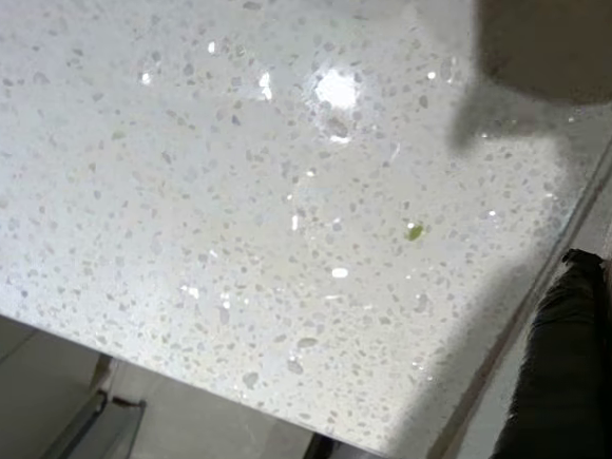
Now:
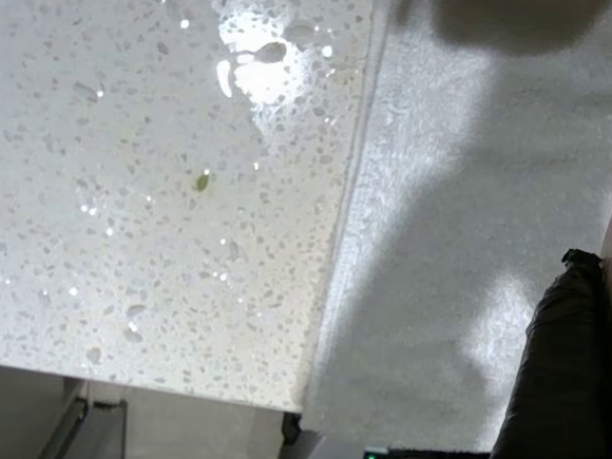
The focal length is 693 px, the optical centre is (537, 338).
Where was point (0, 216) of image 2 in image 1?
[206, 229]
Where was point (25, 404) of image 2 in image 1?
[55, 390]
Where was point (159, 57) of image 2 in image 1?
[411, 107]
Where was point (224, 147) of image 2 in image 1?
[440, 202]
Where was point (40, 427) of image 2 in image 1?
[60, 415]
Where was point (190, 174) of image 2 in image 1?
[399, 222]
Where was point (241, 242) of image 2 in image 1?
[424, 295]
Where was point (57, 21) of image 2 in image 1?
[328, 57]
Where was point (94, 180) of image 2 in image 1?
[307, 211]
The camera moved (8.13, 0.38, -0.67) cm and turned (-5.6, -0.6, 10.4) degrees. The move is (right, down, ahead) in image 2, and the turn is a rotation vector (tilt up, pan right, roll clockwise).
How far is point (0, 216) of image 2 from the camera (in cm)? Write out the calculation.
Same point in image 1: (206, 229)
Lens distortion: too large to triangulate
Depth ≈ 27.8 cm
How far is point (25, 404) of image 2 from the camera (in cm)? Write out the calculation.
Same point in image 1: (55, 390)
Lens distortion: too large to triangulate
Depth ≈ 93.8 cm
